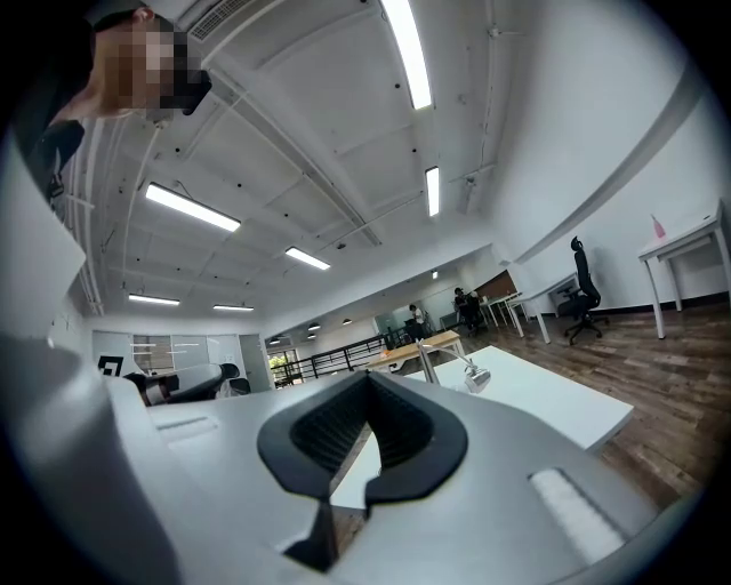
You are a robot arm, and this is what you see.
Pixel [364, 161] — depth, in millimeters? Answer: 2263 millimeters
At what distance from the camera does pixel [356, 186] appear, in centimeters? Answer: 269.2 centimeters
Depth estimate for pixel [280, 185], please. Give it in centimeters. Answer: 229.2 centimeters
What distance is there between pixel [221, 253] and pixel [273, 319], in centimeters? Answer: 321.1 centimeters
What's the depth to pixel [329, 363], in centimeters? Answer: 511.5 centimeters
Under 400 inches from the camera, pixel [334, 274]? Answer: yes
